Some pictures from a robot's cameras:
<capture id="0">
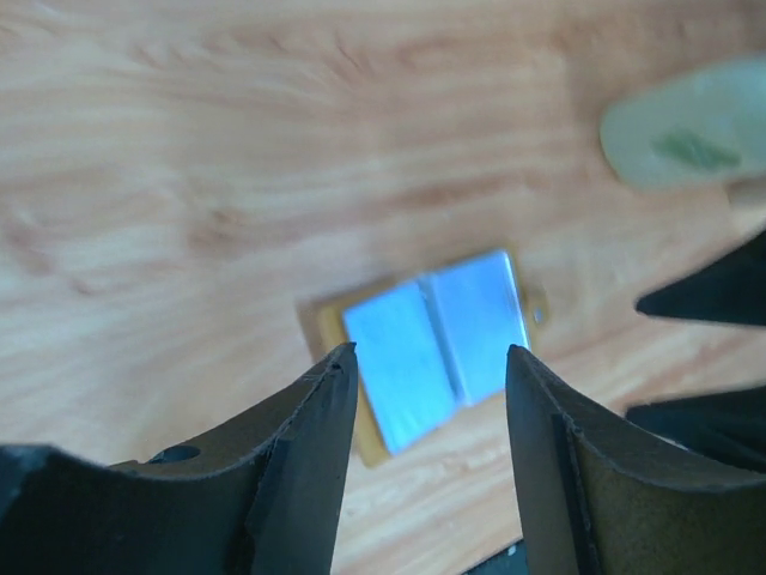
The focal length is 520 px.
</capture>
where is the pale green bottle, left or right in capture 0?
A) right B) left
A)

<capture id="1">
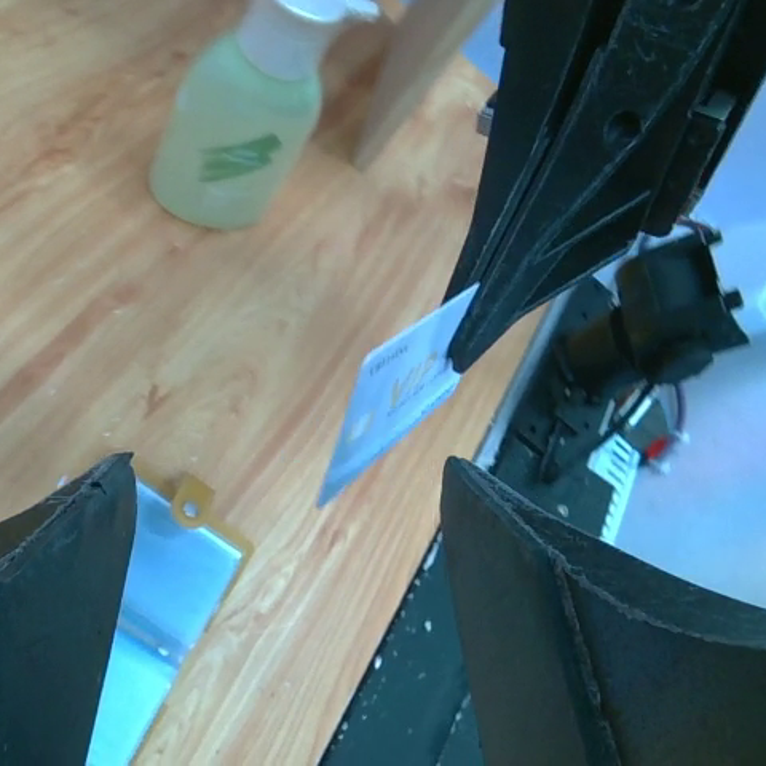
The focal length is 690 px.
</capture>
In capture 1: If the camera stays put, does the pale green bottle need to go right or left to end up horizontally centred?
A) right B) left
A)

